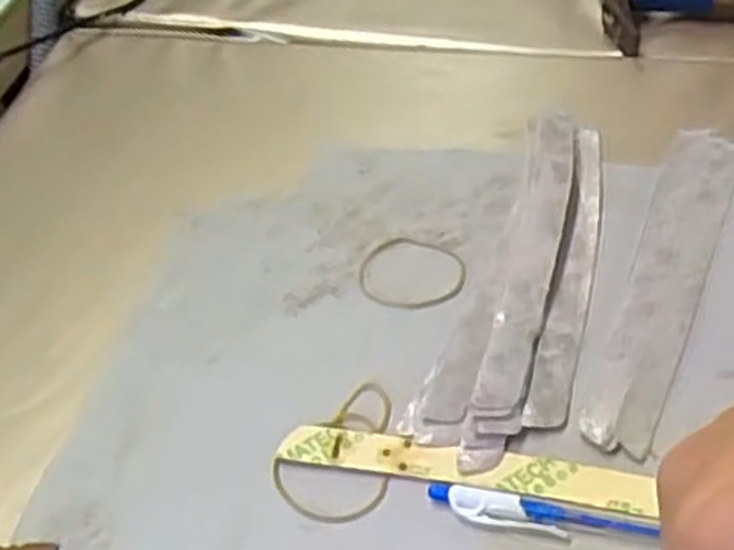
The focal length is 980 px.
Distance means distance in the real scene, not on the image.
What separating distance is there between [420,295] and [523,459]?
10.2 centimetres

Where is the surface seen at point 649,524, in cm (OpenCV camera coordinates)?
(10.9, 9.7, 37.5)

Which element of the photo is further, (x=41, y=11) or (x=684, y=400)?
(x=41, y=11)

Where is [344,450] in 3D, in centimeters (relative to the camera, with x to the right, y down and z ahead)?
(-1.0, 7.4, 41.3)

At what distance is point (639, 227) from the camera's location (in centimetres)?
47.1

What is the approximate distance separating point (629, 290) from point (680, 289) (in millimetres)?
23

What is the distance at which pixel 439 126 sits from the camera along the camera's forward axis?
1.816ft

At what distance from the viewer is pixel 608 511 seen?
15.01 inches

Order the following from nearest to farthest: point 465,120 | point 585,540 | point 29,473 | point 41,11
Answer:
point 585,540, point 29,473, point 465,120, point 41,11

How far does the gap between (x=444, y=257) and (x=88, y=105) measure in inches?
9.89

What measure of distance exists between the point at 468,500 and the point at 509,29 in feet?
1.089

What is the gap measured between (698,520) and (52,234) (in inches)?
16.42

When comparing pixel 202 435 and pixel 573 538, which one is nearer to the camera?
pixel 573 538

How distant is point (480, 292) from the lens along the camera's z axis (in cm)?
46.0

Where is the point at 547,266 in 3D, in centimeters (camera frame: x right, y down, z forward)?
(8.4, -0.4, 45.1)

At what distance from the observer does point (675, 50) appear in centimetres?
57.6

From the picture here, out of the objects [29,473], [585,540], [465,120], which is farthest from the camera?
[465,120]

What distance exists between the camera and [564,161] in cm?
49.7

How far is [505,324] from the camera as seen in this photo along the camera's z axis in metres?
0.429

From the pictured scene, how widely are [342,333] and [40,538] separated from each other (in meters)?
0.155

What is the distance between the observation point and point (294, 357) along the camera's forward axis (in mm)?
454

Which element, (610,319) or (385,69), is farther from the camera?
(385,69)

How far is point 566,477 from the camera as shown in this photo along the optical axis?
39.5 centimetres
